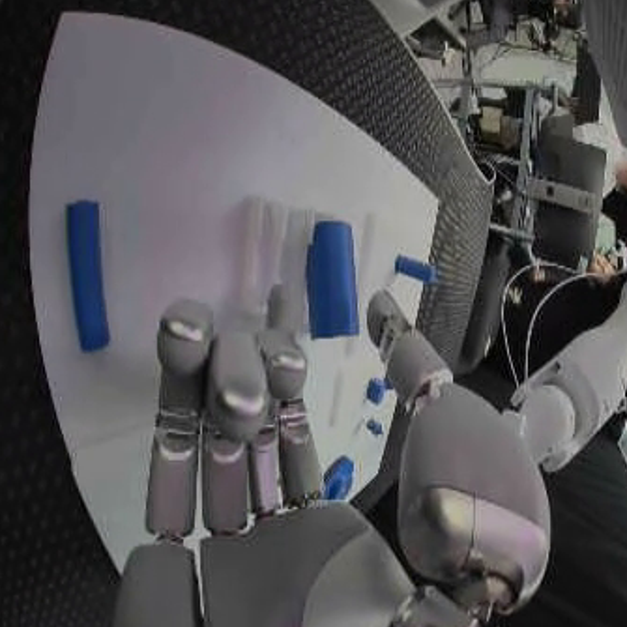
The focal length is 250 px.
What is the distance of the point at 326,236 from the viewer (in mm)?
151

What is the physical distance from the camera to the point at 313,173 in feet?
0.546

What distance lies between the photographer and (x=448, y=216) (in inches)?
13.87

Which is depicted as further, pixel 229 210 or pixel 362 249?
pixel 362 249

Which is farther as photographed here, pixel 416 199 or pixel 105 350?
pixel 416 199

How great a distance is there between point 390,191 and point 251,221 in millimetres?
147

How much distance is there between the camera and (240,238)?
14.3 centimetres

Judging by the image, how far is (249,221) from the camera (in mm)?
144

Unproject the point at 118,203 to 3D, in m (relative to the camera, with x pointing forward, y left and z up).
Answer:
(0.095, 0.090, 0.044)

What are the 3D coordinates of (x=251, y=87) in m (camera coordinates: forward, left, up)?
(0.124, 0.036, 0.105)

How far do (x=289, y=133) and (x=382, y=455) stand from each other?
0.400 metres

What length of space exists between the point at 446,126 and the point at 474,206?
0.212 m

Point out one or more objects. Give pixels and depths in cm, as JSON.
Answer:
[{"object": "short dark-blue slab", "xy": [332, 277], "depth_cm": 15.3}]

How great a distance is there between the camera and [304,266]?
16.7 cm

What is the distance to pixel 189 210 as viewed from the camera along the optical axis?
0.393ft

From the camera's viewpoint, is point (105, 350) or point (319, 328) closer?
point (105, 350)

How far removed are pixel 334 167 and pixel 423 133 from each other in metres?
0.164

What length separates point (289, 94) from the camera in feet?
0.459
